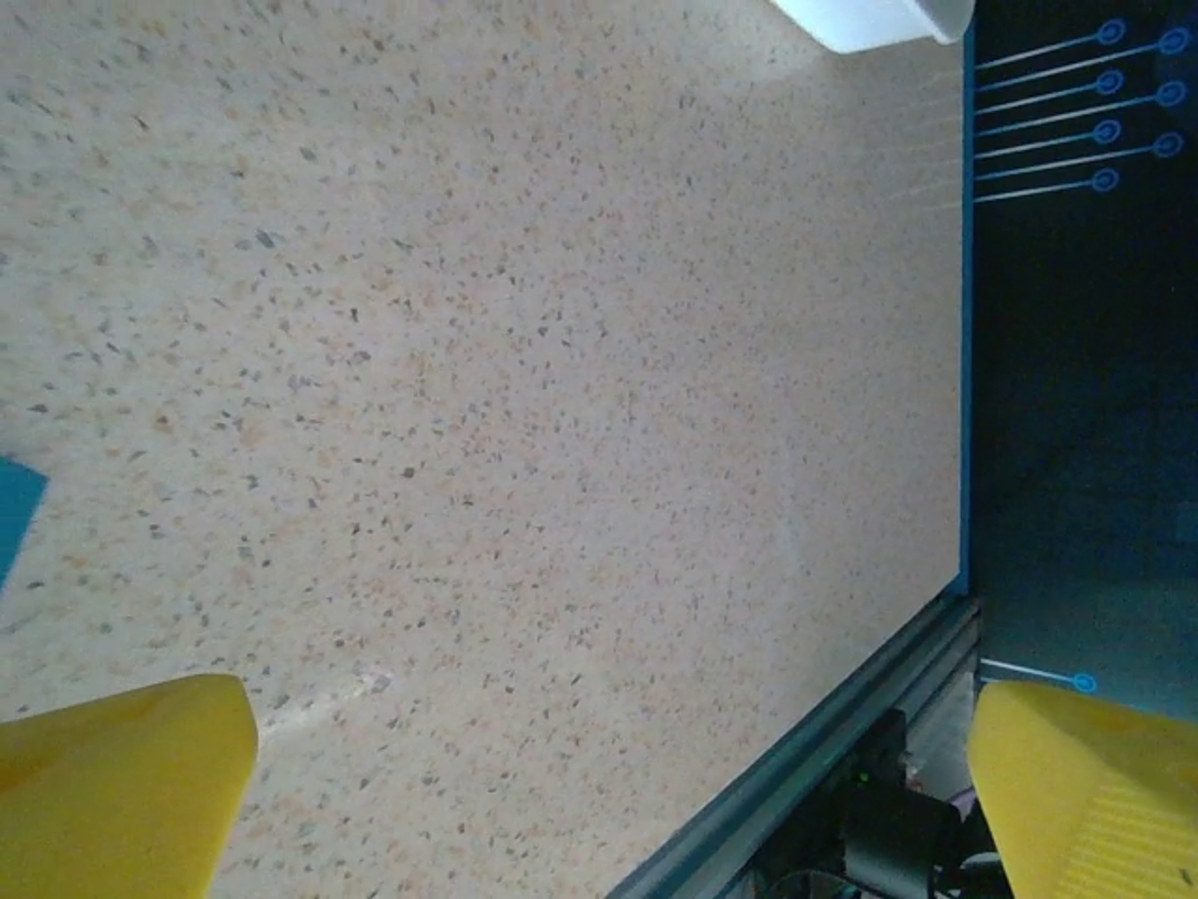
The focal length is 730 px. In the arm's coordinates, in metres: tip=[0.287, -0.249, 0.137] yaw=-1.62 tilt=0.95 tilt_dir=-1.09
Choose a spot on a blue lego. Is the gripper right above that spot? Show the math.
Blue lego: at (15, 515)
Spot straight below the gripper: (207, 574)
Error right in the image ≈ -0.040 m
Error up in the image ≈ 0.020 m
Image right, in the arm's axes = (cos(yaw), sin(yaw)) = (cos(-1.62), sin(-1.62)) = (-0.049, -0.999)
Image up, in the arm's axes = (-sin(yaw), cos(yaw)) = (0.999, -0.049)
Move = error right × image right + error up × image up = -0.040 × (-0.049, -0.999) + 0.020 × (0.999, -0.049) = (0.022, 0.039) m
New position = tip + move = (0.287, -0.249) + (0.022, 0.039) = (0.309, -0.210) m
Length of the move = √(0.022² + 0.039²) = 0.045 m
Lined up (within 0.02 m)? 0.045 ≥ 0.02, so no
